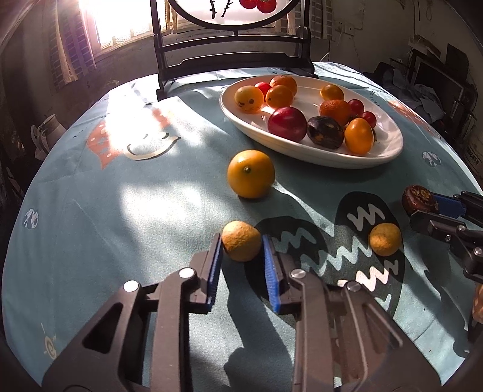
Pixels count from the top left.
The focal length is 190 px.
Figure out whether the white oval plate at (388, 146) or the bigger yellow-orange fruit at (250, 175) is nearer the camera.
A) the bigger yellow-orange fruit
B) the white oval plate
A
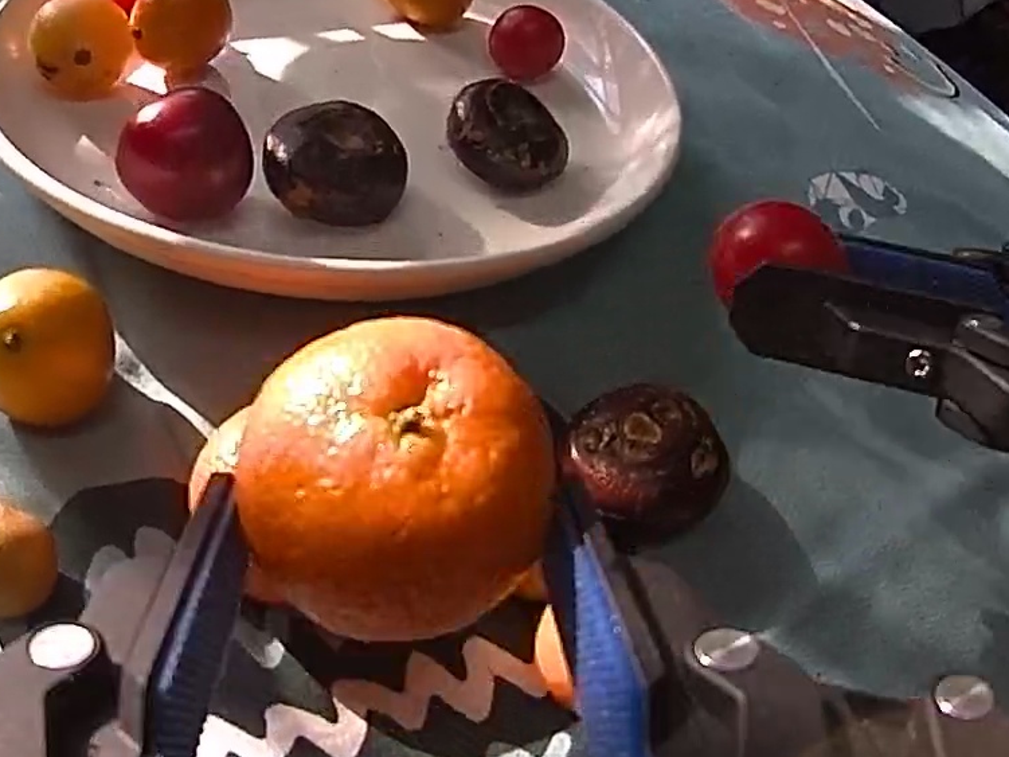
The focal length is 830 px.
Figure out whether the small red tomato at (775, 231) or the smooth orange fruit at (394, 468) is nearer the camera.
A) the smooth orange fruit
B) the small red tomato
A
